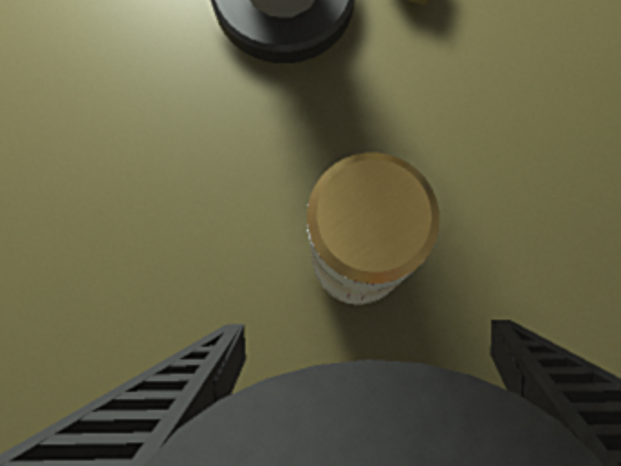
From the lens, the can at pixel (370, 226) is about 25.6 centimeters away.
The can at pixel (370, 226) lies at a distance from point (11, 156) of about 25.2 centimeters.
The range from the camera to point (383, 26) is 41.3 centimeters.
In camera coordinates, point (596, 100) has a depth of 40.2 centimeters.
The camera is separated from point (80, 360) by 38.3 centimeters.
